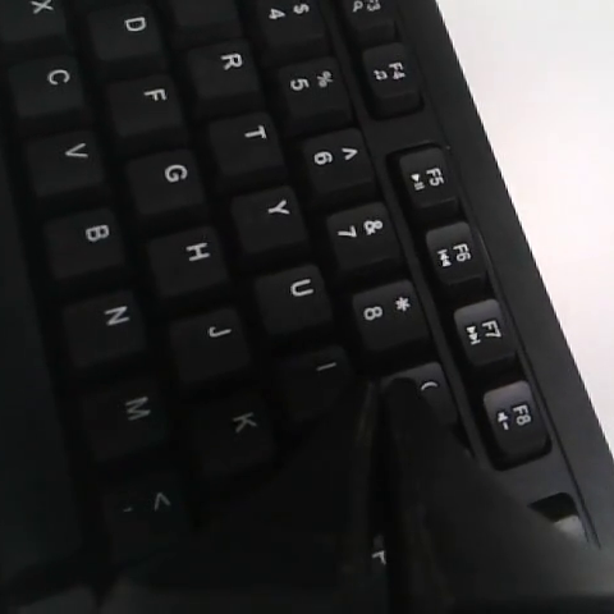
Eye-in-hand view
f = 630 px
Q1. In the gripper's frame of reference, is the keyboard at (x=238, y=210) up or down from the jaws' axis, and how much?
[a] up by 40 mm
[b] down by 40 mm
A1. a

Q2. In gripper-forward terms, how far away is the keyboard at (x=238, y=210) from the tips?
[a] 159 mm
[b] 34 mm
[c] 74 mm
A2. b

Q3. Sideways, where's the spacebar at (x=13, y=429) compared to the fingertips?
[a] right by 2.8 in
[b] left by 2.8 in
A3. b

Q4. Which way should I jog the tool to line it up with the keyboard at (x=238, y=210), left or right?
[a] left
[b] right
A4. a

